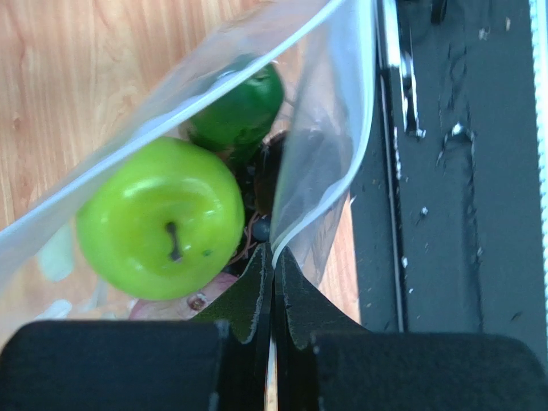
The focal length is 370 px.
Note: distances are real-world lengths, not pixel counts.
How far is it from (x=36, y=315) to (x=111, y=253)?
0.20 metres

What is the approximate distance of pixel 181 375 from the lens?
0.03 m

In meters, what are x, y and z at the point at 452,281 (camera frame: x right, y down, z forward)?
(0.148, 0.063, 0.305)

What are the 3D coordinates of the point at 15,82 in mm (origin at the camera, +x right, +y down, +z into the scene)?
(-206, -98, 294)

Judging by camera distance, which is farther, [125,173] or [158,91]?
[158,91]

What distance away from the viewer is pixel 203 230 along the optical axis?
0.17 metres

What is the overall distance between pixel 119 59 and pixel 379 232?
0.827ft

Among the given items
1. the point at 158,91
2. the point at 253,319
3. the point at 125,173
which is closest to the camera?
the point at 253,319

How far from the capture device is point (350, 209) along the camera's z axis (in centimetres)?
30.6

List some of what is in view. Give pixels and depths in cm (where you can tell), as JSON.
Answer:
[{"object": "black base rail", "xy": [455, 172], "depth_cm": 30.0}, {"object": "whitish zipper strip", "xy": [289, 233]}, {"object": "bright green apple", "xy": [161, 218], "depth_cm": 16.3}]

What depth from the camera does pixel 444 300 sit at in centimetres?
30.6

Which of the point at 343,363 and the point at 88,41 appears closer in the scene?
the point at 343,363

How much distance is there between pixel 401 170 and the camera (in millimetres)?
302

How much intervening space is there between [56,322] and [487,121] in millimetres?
335

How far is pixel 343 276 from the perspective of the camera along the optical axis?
30.7 cm

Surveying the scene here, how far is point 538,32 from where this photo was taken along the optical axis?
29.3 cm

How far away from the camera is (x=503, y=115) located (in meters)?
0.30

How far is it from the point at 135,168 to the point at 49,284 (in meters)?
0.20
